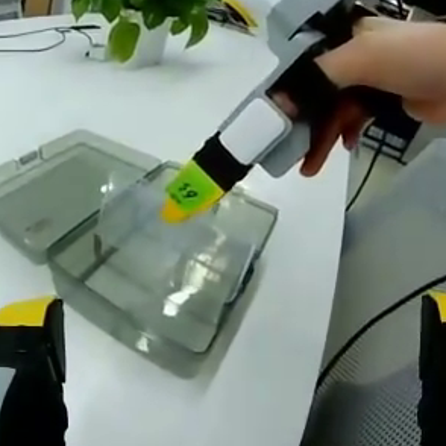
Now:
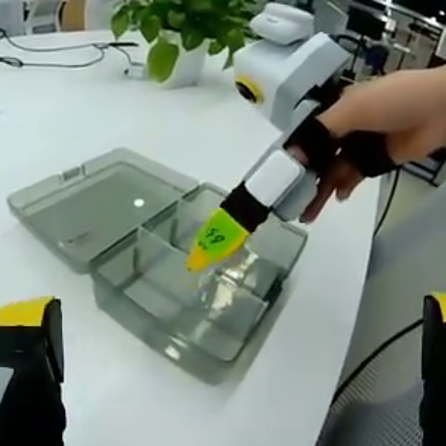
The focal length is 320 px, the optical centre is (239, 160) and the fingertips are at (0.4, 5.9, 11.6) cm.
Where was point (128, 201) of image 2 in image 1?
[91, 185]
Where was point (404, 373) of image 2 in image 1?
[388, 356]
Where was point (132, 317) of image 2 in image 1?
[96, 309]
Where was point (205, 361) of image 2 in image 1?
[177, 354]
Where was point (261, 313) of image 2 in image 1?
[233, 298]
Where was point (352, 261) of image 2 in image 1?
[326, 238]
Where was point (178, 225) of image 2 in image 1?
[140, 207]
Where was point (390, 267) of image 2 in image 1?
[365, 245]
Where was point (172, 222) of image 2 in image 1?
[133, 203]
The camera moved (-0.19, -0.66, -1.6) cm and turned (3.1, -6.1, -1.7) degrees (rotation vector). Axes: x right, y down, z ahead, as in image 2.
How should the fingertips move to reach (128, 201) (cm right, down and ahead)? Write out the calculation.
In image 1: (91, 185)
Lens distortion: too large to triangulate
Depth by eye ≈ 29.1 cm
Right of the camera ≈ -10.7 cm
Down from the camera ≈ 3.9 cm
Offset = (right, down, depth) - fingertips = (-10.7, 3.9, 29.1) - (0.4, 5.9, 11.6) = (-11.1, -2.0, 17.5) cm
Between the fingers? no
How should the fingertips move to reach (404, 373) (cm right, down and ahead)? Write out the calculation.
In image 1: (388, 356)
Lens distortion: too large to triangulate
Depth by eye ≈ 17.0 cm
Right of the camera ≈ 11.9 cm
Down from the camera ≈ 15.4 cm
Offset = (right, down, depth) - fingertips = (11.9, 15.4, 17.0) - (0.4, 5.9, 11.6) = (11.5, 9.5, 5.4) cm
Between the fingers? no
